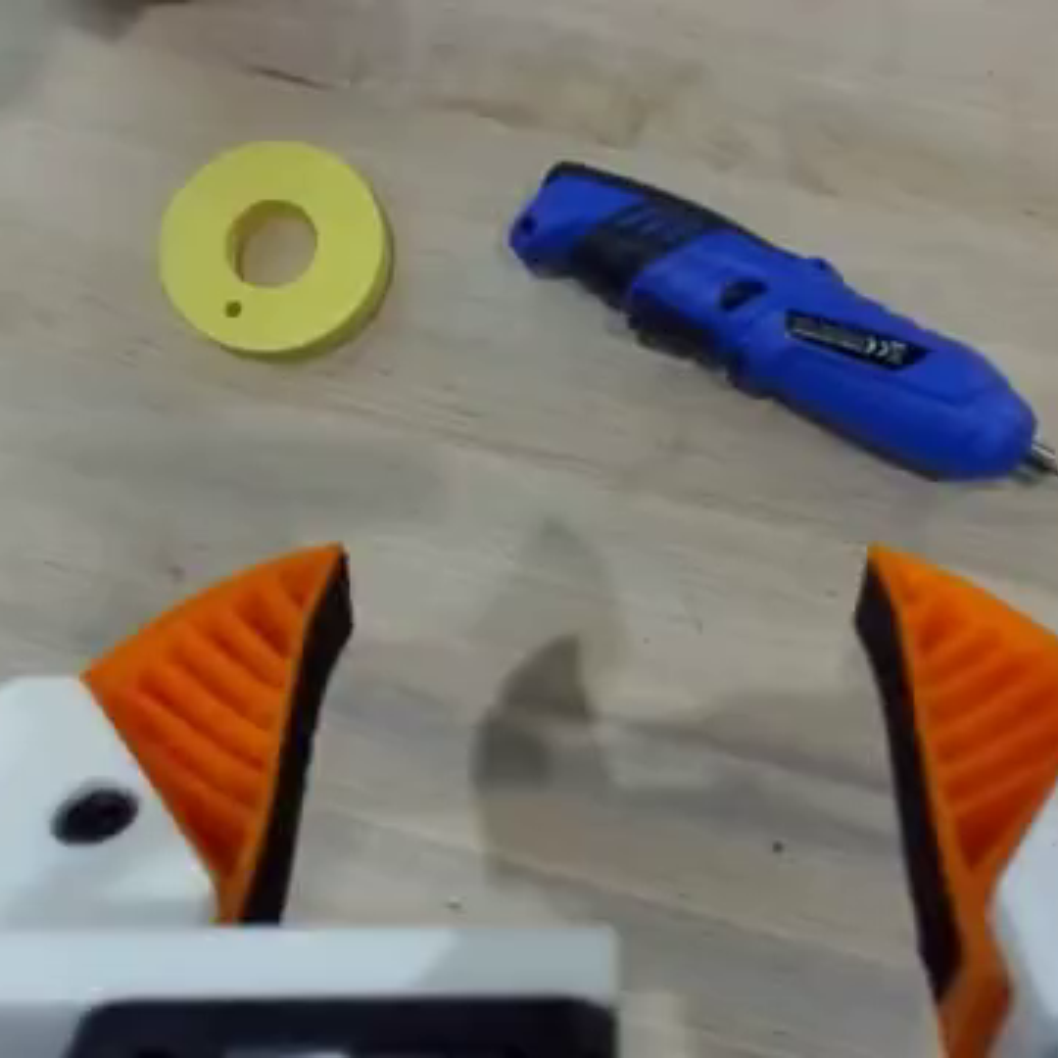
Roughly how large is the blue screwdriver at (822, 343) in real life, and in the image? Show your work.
Real span ≈ 22.3 cm
Edge pixels: (531, 206), (1054, 453)
Span in the image = sqrt((1054 - 531)^2 + (453 - 206)^2) = 578 px
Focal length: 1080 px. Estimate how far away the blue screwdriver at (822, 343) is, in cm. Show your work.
Distance from the camera = focal length * real span / span in the image = 1080 * 22.3 / 578 = 41.7 cm
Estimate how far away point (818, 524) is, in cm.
41.6
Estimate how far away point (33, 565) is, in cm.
42.3
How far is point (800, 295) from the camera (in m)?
0.39
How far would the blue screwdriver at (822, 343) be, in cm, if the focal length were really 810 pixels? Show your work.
Distance from the camera = focal length * real span / span in the image = 810 * 22.3 / 578 = 31.3 cm
